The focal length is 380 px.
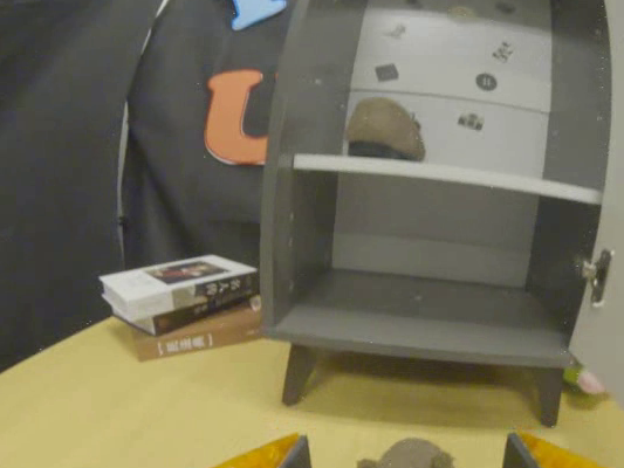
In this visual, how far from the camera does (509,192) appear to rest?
22.25 inches

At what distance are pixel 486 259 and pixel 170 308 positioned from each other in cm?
54.0

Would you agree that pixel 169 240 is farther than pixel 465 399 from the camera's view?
Yes

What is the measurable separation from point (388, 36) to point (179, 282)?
1.991 feet

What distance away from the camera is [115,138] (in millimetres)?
953

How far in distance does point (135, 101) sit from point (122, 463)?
1042 mm

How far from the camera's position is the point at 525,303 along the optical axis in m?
0.493

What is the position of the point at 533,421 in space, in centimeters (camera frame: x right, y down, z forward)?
(28.7, 28.4, 37.8)

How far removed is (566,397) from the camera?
1.376ft

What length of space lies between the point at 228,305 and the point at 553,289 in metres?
0.546

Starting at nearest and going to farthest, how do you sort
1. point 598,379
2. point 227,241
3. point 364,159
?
1. point 598,379
2. point 364,159
3. point 227,241

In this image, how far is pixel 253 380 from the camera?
20.04 inches

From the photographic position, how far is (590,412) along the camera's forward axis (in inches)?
14.65

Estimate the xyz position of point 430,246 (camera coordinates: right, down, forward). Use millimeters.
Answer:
(200, 22, 621)

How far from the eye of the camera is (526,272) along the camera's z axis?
1.881 feet

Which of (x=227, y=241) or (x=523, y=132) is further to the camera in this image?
(x=227, y=241)

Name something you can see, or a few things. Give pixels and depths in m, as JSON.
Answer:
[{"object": "wooden table", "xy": [110, 429], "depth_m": 0.361}, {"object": "grey shoe cabinet", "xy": [432, 324], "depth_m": 0.428}]

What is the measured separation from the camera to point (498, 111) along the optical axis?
0.555 m
